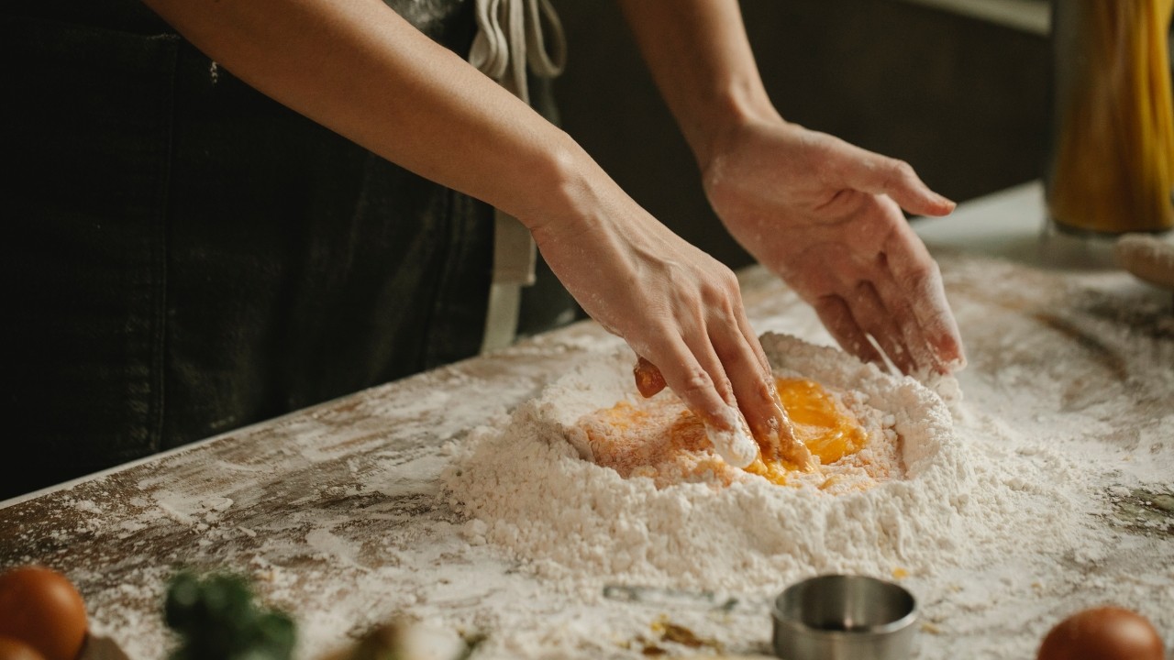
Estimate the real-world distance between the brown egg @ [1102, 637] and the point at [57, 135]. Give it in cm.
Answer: 61.4 centimeters
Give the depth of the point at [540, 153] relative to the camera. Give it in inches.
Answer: 30.3 inches
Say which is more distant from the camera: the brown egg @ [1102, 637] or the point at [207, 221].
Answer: the point at [207, 221]
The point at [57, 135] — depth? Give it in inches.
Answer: 33.5 inches
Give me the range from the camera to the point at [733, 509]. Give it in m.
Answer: 0.709 meters
